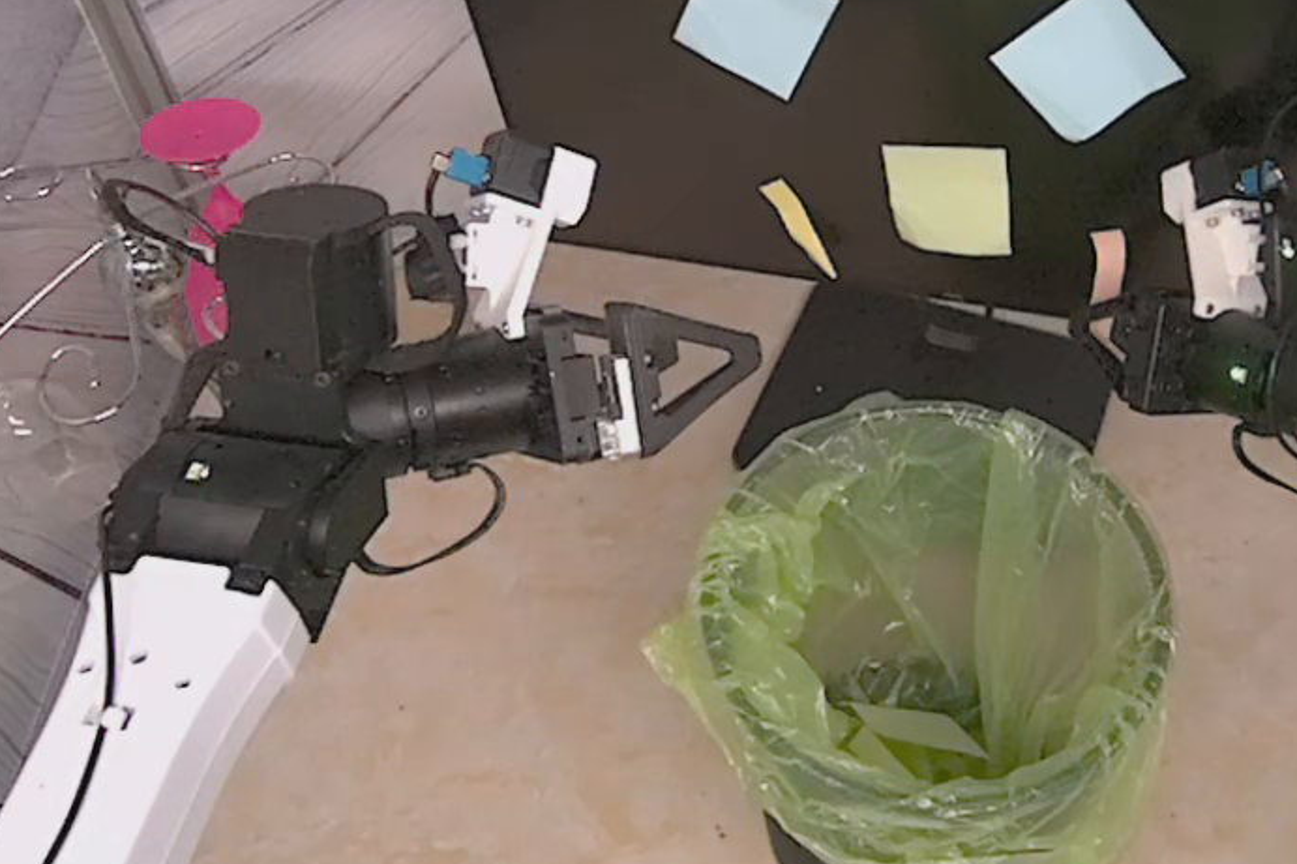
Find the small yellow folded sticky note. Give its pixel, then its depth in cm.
(786, 205), 92.1 cm
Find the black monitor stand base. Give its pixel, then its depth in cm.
(857, 343), 114.1 cm
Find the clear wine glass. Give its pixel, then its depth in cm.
(77, 383), 77.9 cm
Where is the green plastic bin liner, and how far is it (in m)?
(934, 640), 0.875 m
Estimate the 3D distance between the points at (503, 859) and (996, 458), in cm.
40.6
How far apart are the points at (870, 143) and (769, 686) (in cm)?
34.2
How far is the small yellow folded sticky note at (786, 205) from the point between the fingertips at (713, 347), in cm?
25.2
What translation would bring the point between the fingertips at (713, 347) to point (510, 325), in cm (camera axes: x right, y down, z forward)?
-8.3, -1.0, -7.2
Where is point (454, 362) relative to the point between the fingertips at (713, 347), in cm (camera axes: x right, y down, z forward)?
-10.5, 0.6, -8.2
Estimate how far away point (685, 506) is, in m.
0.734
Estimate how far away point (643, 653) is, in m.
0.724
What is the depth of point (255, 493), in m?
0.509
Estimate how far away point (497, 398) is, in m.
0.612
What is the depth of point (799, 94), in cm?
83.3
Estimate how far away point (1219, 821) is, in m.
0.897
